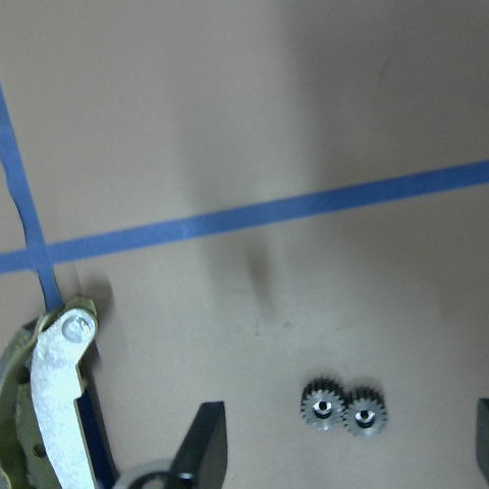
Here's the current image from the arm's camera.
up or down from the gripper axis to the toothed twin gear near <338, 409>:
down
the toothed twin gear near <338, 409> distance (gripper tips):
6.6 centimeters
